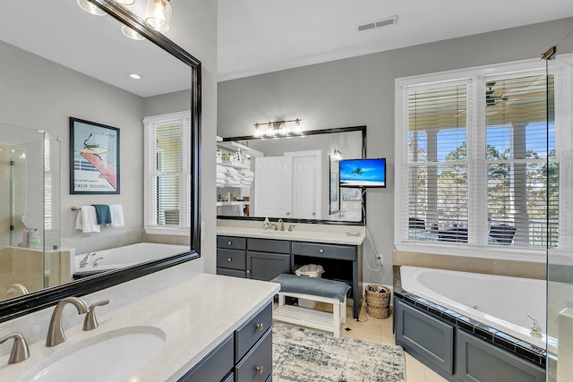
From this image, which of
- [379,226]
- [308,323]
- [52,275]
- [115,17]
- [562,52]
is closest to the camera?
[52,275]

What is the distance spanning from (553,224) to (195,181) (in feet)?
6.49

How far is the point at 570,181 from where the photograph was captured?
51.3 inches

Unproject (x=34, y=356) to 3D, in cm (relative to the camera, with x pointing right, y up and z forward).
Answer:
(-77, -51, 81)

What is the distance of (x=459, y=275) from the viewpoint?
2.58m

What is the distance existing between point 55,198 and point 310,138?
110 inches

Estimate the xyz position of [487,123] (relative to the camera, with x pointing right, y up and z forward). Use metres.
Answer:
(2.06, 0.70, 2.73)

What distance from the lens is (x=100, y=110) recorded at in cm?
113

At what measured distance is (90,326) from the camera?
3.21ft

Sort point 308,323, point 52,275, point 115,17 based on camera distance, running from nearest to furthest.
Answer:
point 52,275 < point 115,17 < point 308,323

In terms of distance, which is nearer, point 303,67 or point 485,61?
point 485,61

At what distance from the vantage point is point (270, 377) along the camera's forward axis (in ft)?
4.59

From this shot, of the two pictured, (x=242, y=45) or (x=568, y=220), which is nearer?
(x=568, y=220)

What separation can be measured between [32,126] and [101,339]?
77 cm

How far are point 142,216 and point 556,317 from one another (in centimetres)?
208

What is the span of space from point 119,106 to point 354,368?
229 cm

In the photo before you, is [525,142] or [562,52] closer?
[562,52]

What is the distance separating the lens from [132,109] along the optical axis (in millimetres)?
1274

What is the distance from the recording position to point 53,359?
82 cm

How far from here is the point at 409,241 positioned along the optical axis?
2.96 m

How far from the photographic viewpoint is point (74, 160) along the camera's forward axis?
103 cm

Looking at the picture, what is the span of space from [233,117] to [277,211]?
1.52 metres

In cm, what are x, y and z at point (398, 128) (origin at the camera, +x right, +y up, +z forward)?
(128, 71, 302)
